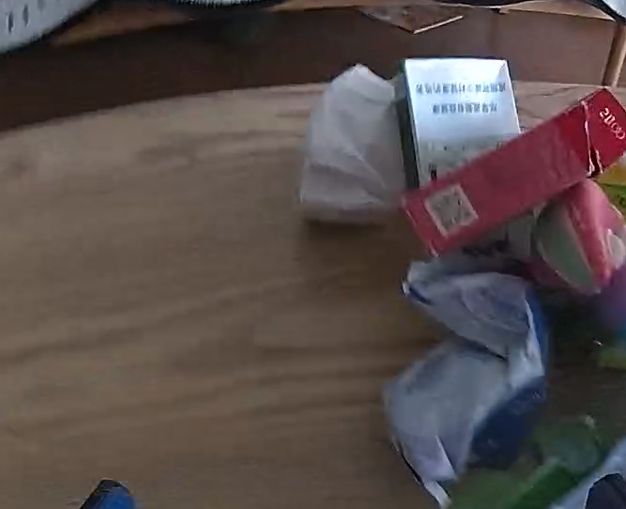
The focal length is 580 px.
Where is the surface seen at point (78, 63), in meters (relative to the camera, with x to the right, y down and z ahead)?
(-0.628, -0.522, 1.401)

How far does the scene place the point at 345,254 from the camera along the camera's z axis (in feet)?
0.917

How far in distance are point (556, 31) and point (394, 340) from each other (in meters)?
1.717

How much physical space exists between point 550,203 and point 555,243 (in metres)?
0.014

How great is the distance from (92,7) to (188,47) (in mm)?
590

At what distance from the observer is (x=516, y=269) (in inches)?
8.01

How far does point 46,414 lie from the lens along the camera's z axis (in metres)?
0.217

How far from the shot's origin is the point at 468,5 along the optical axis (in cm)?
98.6

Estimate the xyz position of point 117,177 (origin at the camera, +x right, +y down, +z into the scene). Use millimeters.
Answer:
(-114, -47, 324)

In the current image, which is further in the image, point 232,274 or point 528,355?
point 232,274

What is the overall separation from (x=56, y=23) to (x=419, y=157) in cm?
85.4

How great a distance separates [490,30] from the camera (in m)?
1.563

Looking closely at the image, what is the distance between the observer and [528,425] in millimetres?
174

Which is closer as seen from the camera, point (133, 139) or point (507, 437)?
point (507, 437)

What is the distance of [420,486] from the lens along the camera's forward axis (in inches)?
7.75

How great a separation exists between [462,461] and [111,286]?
0.589 ft

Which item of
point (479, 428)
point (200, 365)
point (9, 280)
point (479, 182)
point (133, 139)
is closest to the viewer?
point (479, 428)

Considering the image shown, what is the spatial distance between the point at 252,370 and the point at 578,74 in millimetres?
1491

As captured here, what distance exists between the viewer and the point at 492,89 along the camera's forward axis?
0.801ft

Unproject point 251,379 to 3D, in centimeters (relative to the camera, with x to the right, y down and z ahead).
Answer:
(-2.6, 5.1, 23.0)

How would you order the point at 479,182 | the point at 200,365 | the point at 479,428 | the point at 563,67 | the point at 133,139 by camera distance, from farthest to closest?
the point at 563,67 → the point at 133,139 → the point at 200,365 → the point at 479,182 → the point at 479,428

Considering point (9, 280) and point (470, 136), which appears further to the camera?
point (9, 280)

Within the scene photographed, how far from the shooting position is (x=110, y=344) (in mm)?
242
